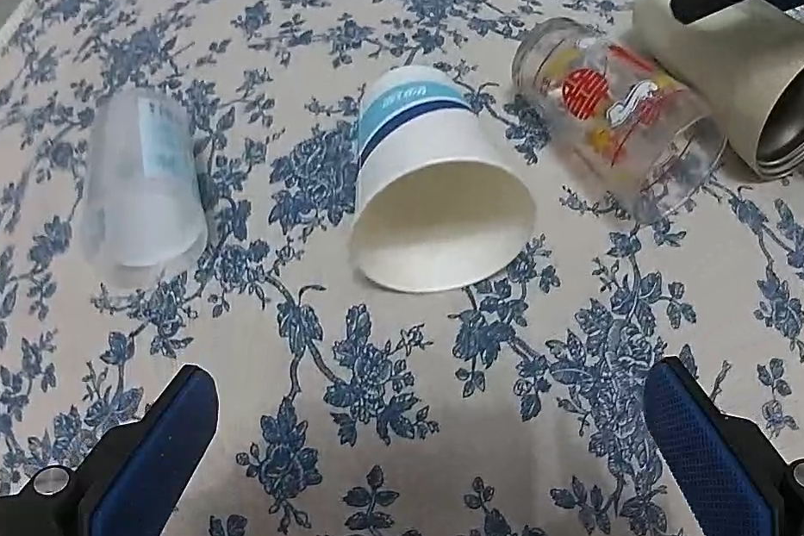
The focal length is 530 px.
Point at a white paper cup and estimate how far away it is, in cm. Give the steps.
Position in the image: (445, 212)
Opposite edges: (357, 176), (523, 184)
Apparent size = √((523 − 357)² + (184 − 176)²) = 166 px
Actual size ≈ 6.1 cm
Distance from the camera = focal length × actual size / apparent size = 530 × 6.1 / 166 = 19.5 cm
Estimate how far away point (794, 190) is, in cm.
26.0
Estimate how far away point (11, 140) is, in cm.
28.5
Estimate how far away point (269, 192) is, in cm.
25.6
